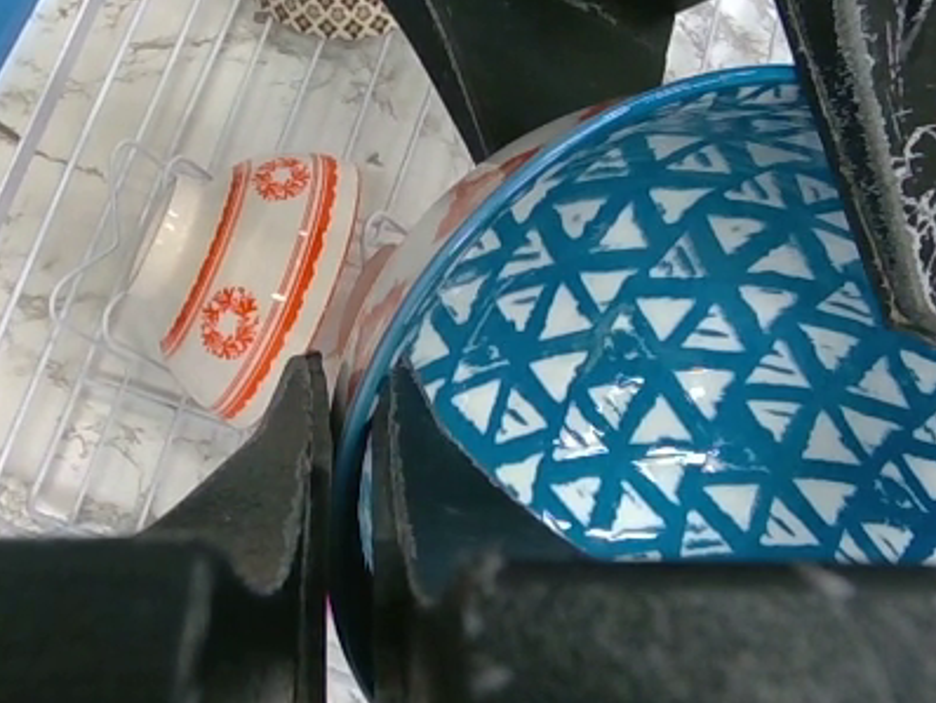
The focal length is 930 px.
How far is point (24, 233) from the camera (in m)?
0.462
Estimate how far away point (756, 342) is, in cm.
17.6
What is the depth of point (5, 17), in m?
0.488
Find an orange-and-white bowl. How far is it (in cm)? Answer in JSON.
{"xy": [238, 269], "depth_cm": 31.5}
